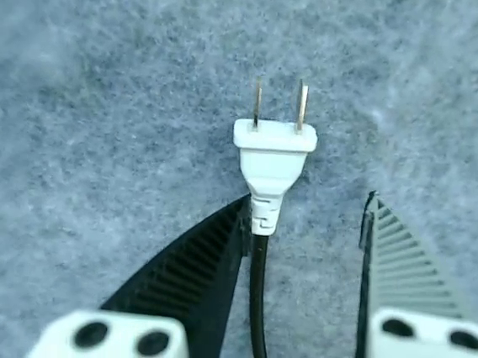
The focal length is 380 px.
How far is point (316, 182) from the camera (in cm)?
12.5
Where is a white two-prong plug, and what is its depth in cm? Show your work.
Pixel: (273, 147)
Edge pixels: (240, 161), (314, 147)
Span in pixels = √((314 − 240)² + (161 − 147)²) = 75 px
Physical span ≈ 2.2 cm
Distance = focal length × physical span / span in pixels = 380 × 2.2 / 75 = 11.1 cm
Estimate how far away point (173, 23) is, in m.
0.108
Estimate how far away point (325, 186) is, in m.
0.126
